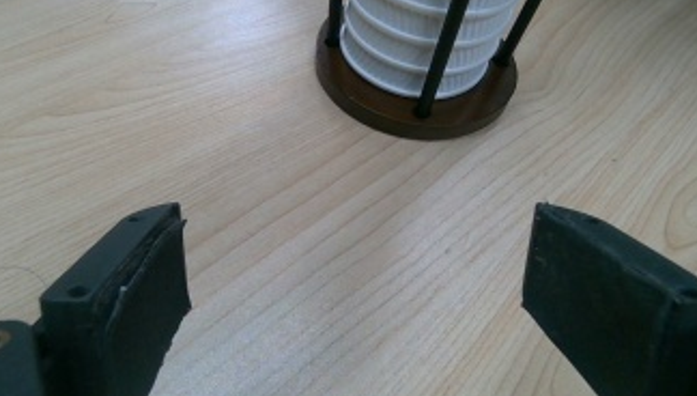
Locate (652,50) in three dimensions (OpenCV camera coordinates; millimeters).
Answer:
(186, -90, 304)

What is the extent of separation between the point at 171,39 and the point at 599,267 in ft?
0.775

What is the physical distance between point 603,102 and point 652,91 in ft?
0.118

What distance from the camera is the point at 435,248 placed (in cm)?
19.6

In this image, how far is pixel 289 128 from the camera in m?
0.222

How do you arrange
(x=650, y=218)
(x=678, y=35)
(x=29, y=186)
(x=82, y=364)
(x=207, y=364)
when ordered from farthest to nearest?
1. (x=678, y=35)
2. (x=650, y=218)
3. (x=29, y=186)
4. (x=207, y=364)
5. (x=82, y=364)

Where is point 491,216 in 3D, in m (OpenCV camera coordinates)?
(0.062, 0.008, 0.210)

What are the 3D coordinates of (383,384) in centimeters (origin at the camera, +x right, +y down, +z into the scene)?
(1.2, 6.4, 16.1)

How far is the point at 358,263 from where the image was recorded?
0.186 m

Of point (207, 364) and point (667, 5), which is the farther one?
point (667, 5)

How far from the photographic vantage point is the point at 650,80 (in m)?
0.286

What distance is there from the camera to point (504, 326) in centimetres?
18.1

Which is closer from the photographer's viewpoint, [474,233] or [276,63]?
[474,233]

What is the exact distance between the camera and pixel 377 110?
22.3cm

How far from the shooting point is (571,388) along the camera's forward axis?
171mm

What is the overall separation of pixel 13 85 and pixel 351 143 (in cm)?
16.6

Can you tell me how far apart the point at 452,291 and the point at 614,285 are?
113 mm

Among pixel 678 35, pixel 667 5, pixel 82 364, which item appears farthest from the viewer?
pixel 667 5

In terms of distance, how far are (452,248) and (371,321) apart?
0.049 metres

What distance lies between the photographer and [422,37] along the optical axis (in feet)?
0.665

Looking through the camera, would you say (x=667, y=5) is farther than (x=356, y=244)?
Yes

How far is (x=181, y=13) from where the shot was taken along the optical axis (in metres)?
0.259

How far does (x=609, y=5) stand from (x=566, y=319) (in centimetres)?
31.4
